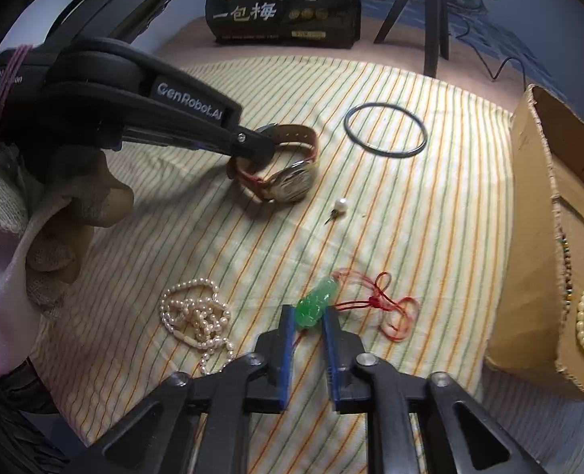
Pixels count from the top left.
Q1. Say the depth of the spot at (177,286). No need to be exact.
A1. about 14 cm

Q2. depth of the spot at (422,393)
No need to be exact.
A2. about 6 cm

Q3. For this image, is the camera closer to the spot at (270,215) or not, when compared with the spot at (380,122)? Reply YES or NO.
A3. YES

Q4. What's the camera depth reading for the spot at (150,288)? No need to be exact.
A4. about 15 cm

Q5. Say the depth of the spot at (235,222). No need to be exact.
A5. about 16 cm

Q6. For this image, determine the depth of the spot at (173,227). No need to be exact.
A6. about 16 cm

